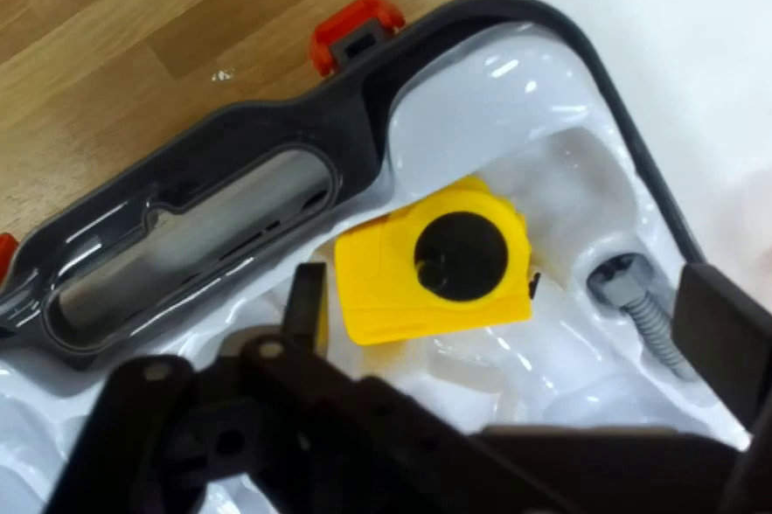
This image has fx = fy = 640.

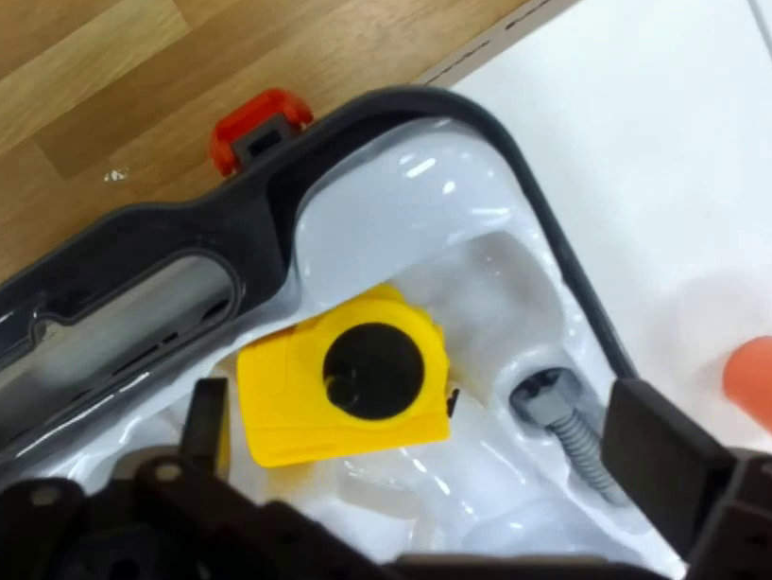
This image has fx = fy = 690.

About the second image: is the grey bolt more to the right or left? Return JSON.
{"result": "right"}

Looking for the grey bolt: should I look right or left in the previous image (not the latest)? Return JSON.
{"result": "right"}

